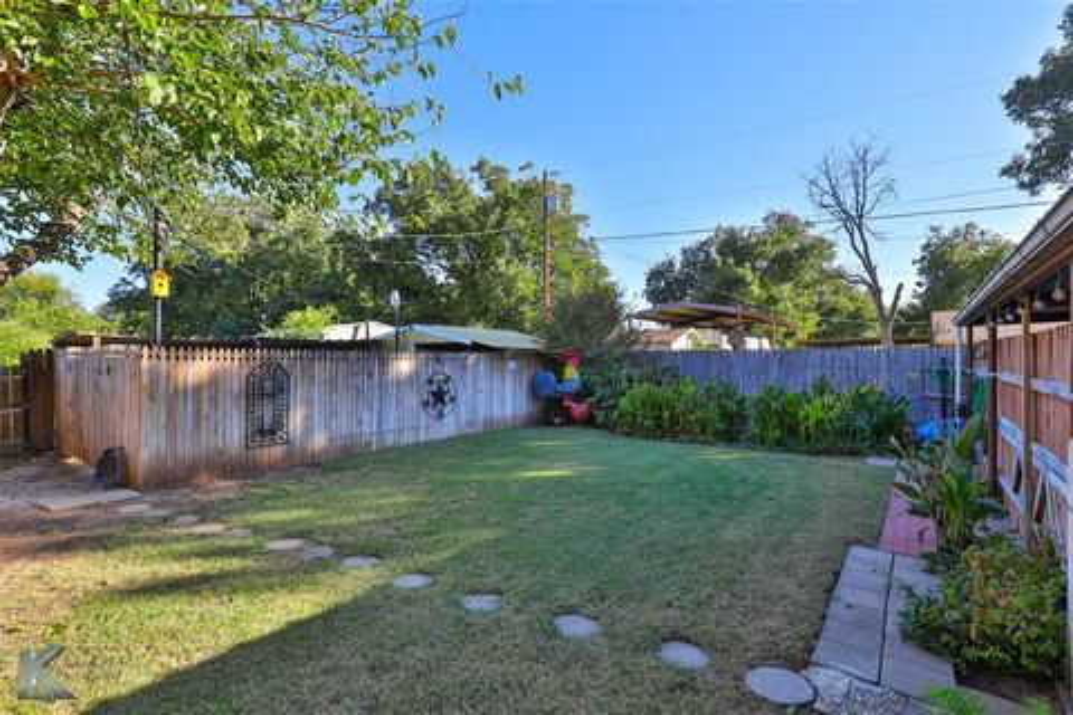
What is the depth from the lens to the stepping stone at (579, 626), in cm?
276.0
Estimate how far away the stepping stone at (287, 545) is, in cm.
401.2
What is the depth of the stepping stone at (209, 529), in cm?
439.5
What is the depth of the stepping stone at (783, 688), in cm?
228.0
